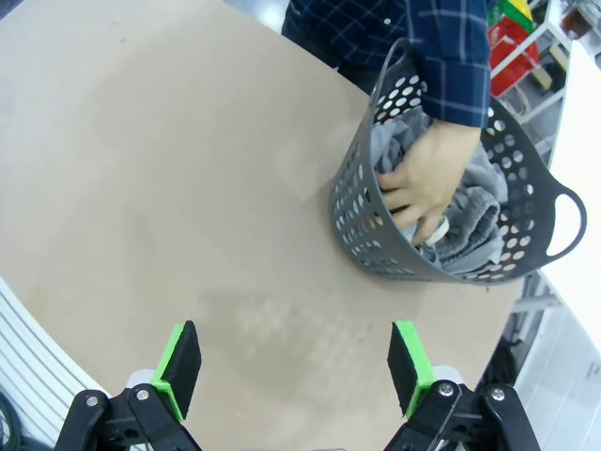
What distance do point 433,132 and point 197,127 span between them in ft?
1.05

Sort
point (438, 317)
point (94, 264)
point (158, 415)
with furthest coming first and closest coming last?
1. point (438, 317)
2. point (94, 264)
3. point (158, 415)

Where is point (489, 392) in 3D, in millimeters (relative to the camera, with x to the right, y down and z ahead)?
(57, 48, 85)

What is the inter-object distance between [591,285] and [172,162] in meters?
0.90

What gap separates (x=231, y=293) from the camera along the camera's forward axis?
42.2 centimetres

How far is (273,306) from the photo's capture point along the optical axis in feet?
1.41

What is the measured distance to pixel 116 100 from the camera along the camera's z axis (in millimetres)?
440

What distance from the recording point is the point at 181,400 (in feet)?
0.36

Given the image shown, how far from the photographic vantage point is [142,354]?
38.0 cm

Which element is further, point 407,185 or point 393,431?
point 393,431

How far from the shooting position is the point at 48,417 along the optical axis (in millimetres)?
323

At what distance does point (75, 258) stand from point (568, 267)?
2.957ft

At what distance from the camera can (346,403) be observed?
1.388 ft

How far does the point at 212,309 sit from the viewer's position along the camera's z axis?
0.41m

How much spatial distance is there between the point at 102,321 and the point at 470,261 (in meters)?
0.47

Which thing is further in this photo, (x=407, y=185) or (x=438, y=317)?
(x=438, y=317)

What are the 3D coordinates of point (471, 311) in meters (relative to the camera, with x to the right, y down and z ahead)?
(0.276, 0.124, 0.495)

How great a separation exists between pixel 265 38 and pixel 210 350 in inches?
19.71

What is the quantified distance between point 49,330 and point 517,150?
2.136 feet

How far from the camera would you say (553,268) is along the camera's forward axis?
56.3 centimetres

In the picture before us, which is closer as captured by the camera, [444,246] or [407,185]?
[407,185]

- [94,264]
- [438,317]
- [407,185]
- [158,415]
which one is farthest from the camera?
[438,317]

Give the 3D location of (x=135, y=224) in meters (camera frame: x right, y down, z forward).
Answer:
(-0.217, -0.014, 0.412)
